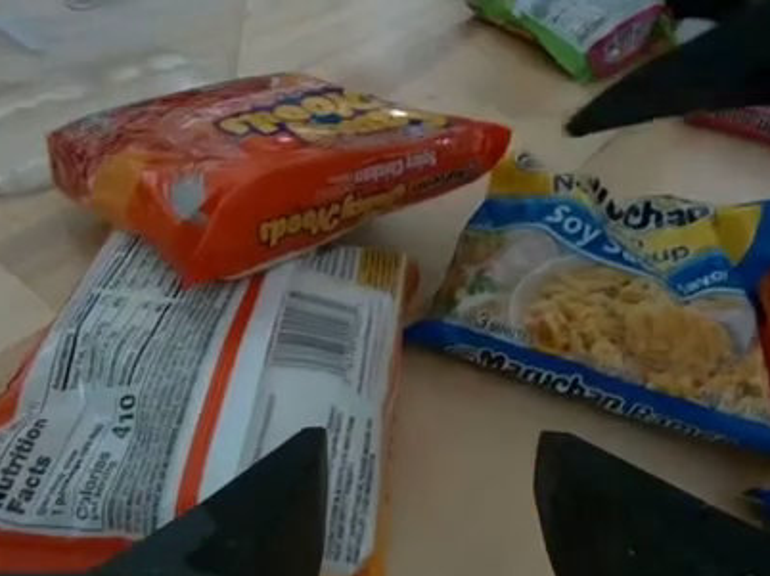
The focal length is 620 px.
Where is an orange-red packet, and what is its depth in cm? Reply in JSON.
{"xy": [274, 163], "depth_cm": 19.5}
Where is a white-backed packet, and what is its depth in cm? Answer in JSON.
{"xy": [188, 414], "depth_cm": 16.6}
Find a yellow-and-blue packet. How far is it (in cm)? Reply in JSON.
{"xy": [629, 314], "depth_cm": 23.1}
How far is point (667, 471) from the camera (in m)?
0.235
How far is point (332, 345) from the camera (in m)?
0.192
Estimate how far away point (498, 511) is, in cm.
20.9
